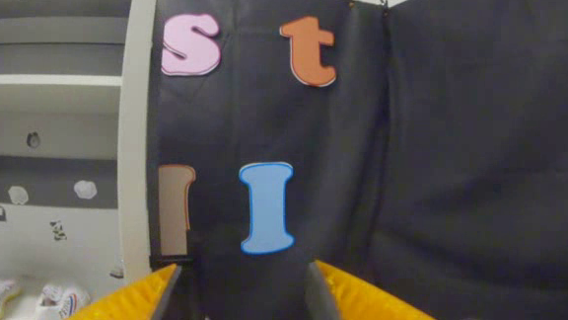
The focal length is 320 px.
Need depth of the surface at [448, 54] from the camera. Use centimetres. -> 75.6
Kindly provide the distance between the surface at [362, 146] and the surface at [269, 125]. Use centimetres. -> 28.5
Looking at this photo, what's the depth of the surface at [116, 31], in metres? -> 0.512
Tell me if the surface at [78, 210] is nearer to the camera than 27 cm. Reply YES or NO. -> NO
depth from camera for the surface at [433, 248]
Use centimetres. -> 78.0
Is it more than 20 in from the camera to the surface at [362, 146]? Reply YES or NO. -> YES
